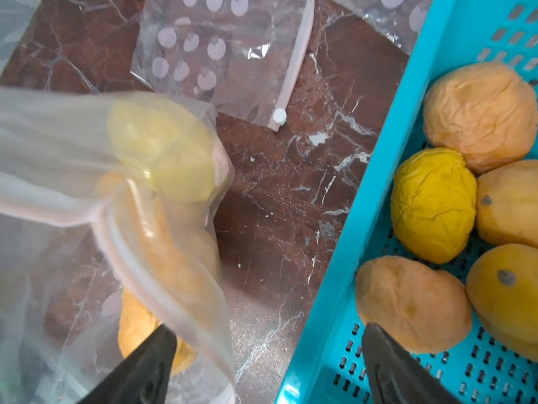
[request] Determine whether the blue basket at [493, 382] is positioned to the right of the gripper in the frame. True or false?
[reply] True.
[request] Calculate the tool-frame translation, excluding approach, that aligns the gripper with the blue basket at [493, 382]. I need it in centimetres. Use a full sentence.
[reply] To center the blue basket at [493, 382] on the tool axis, the gripper moves 18.6 cm to the right and 11.8 cm down.
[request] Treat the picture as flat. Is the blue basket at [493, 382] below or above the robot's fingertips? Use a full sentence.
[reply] The blue basket at [493, 382] appears below the robot's fingertips in the picture.
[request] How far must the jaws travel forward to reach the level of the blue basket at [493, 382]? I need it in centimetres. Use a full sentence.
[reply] The gripper's remaining advance to be level with the blue basket at [493, 382] is 4.5 cm.
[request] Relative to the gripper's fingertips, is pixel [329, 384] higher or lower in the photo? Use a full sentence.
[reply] In the photo, pixel [329, 384] appears lower than the gripper's fingertips.
